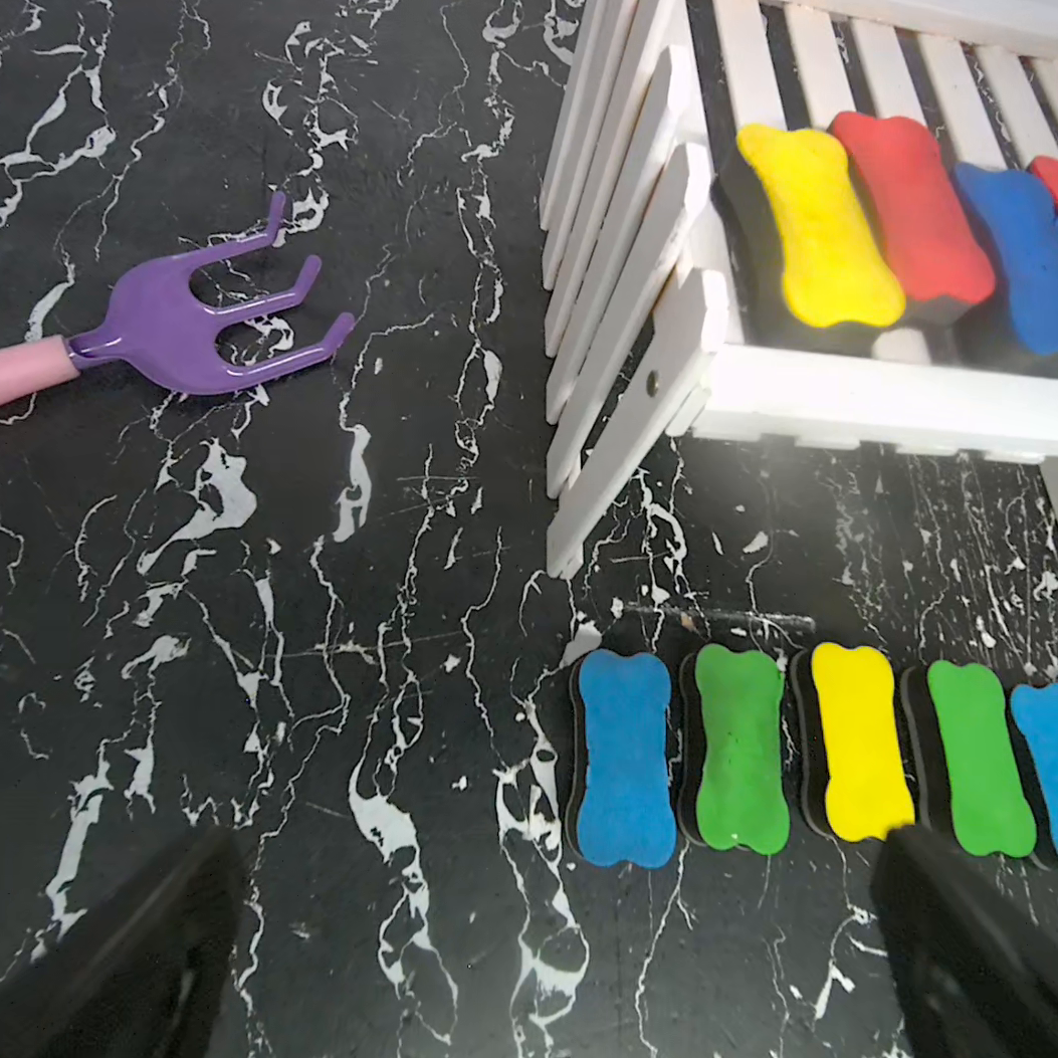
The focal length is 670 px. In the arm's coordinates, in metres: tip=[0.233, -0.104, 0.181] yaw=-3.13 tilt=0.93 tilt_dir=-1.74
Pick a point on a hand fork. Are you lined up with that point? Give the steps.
Hand fork: at (57, 358)
Spot straight below the gripper: (456, 838)
Gap right in the image: about -0.171 m
Gap up in the image: about 0.165 m
Image right, in the arm's axes = (cos(yaw), sin(yaw)) = (cos(-3.13), sin(-3.13)) = (-1.000, -0.012)
Image up, in the arm's axes = (-sin(yaw), cos(yaw)) = (0.012, -1.000)
Move = gap right * image right + gap up * image up = -0.171 * (-1.000, -0.012) + 0.165 * (0.012, -1.000) = (0.173, -0.163) m
Target = tip + move = (0.233, -0.104) + (0.173, -0.163) = (0.406, -0.267) m
Length of the move = sqrt(0.173^2 + (-0.163)^2) = 0.238 m
Lined up (within 0.02 m)? 0.238 >= 0.02, so no
